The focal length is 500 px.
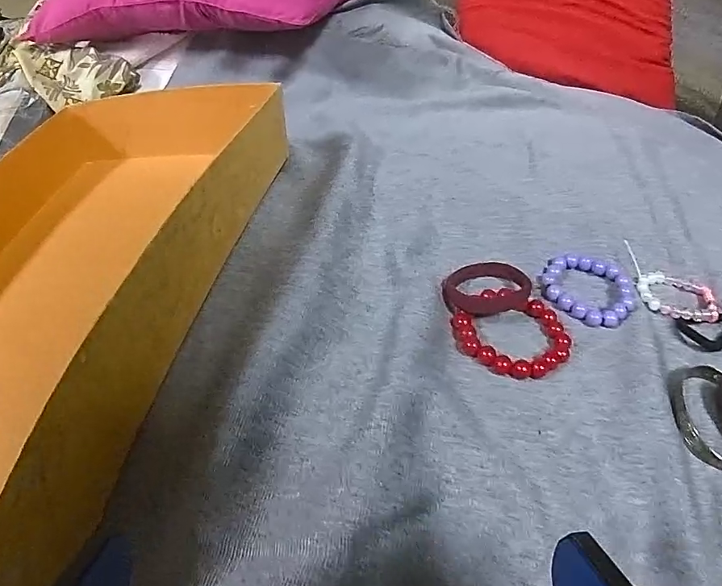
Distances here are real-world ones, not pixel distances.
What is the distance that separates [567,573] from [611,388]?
0.127 meters

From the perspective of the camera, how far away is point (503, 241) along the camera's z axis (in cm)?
27.0

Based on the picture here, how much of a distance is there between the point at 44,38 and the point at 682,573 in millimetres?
718

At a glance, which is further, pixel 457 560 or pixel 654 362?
pixel 654 362

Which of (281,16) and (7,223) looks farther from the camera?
(281,16)

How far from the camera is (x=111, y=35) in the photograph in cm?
47.5

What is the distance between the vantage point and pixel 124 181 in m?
0.321

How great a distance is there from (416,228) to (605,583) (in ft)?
0.723

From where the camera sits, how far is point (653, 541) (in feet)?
0.460

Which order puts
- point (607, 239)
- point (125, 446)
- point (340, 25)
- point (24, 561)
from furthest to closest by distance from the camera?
1. point (340, 25)
2. point (607, 239)
3. point (125, 446)
4. point (24, 561)

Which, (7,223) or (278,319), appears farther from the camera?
(7,223)

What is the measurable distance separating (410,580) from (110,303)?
131 mm

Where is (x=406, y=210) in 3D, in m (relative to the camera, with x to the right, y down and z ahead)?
(0.026, -0.049, 0.287)

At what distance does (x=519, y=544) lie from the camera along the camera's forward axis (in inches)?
5.61

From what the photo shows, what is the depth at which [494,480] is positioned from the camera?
162 millimetres

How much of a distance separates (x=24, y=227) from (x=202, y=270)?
0.622 feet

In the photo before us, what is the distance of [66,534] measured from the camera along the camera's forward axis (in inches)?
4.91

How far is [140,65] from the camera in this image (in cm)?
51.1

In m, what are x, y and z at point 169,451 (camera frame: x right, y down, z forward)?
(-0.072, 0.057, 0.167)

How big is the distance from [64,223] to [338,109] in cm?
25.2

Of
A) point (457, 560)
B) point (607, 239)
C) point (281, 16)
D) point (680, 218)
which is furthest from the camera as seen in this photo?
point (281, 16)

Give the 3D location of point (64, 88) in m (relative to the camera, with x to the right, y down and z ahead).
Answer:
(-0.333, -0.259, 0.468)

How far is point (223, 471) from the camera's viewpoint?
160 millimetres
